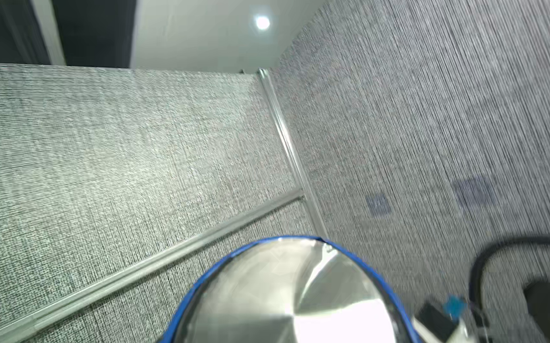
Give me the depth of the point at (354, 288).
77 millimetres
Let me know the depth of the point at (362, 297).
74 millimetres
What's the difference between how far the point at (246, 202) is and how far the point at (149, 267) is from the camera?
217 millimetres
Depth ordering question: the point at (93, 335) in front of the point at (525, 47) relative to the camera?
no
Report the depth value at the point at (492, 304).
494 millimetres
